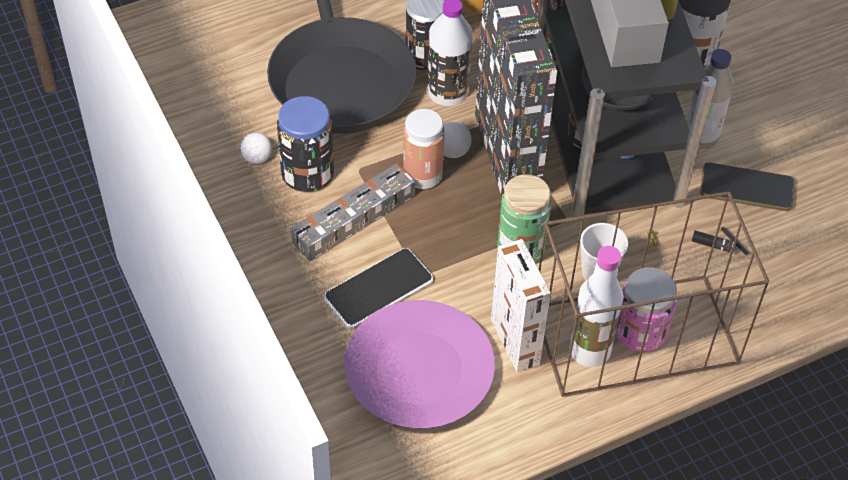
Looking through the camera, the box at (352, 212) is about 2.24 meters away.
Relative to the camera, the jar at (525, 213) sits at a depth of 2.13 meters.
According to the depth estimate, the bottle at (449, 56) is 2.33 meters from the camera.
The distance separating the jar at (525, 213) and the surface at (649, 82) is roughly 0.25 meters.
